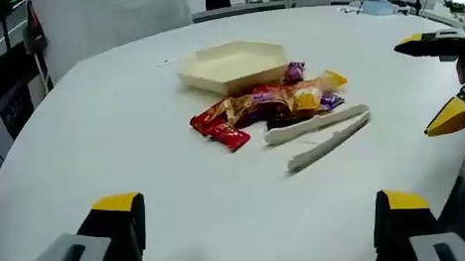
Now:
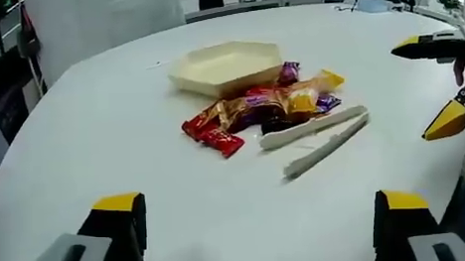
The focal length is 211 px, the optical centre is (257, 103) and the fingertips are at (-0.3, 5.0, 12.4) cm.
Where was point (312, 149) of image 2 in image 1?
[315, 144]
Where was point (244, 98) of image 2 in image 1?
[251, 95]
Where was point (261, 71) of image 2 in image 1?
[267, 71]
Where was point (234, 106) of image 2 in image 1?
[241, 103]
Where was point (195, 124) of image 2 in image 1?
[203, 119]
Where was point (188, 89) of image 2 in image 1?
[196, 87]
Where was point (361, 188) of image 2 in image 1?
[362, 187]
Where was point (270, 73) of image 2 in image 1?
[276, 73]
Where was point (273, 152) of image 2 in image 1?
[278, 147]
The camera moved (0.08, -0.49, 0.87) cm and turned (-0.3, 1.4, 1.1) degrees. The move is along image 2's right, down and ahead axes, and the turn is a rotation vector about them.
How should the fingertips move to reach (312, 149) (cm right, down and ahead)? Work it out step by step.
Same point in image 1: (315, 144)
Lens distortion: small
With the camera's turn undone = (315, 144) rotated by (0.3, -1.4, -1.1) degrees = (310, 142)
Parallax in y = 142 - 149 = -7 px, too small to triangulate
Estimated depth ≈ 20.9 cm
Right of the camera ≈ 5.6 cm
Down from the camera ≈ 4.8 cm
From the fingertips = (right, down, depth) - fingertips = (5.6, 4.8, 20.9) - (-0.3, 5.0, 12.4) = (5.9, -0.2, 8.5) cm
Would the fingertips close on that exact spot? no
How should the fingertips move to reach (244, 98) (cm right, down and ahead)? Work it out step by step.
Same point in image 1: (251, 95)
Lens distortion: small
With the camera's turn undone = (251, 95) rotated by (0.3, -1.4, -1.1) degrees = (246, 94)
Parallax in y = 94 - 98 = -4 px, too small to triangulate
Estimated depth ≈ 25.8 cm
Right of the camera = (x - centre x) * depth / focal length = (244 - 257) * 25.8 / 211 = -1.6 cm
Down from the camera = (y - centre y) * depth / focal length = (98 - 103) * 25.8 / 211 = -0.6 cm
From the fingertips = (right, down, depth) - fingertips = (-1.6, -0.6, 25.8) - (-0.3, 5.0, 12.4) = (-1.3, -5.6, 13.4) cm
Would the fingertips close on that exact spot? no
